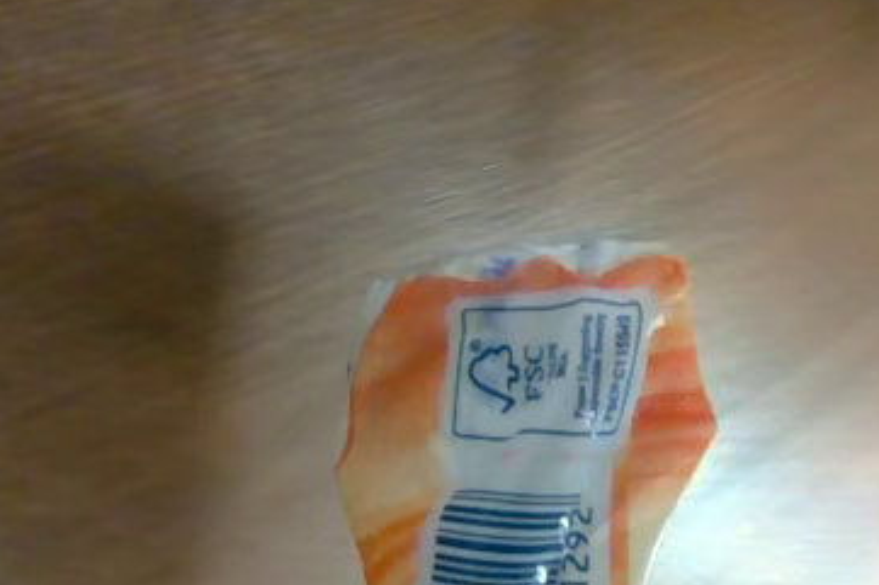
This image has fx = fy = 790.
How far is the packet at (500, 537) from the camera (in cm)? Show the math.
True size ~ 2.7 cm
Edges: (361, 553), (667, 519)
Apparent size = sqrt((667 - 361)**2 + (553 - 519)**2) = 308 px
Depth = focal length * true size / apparent size = 790 * 2.7 / 308 = 6.9 cm
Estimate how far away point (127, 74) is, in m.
0.104
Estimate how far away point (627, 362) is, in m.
0.070
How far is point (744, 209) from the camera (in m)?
0.186
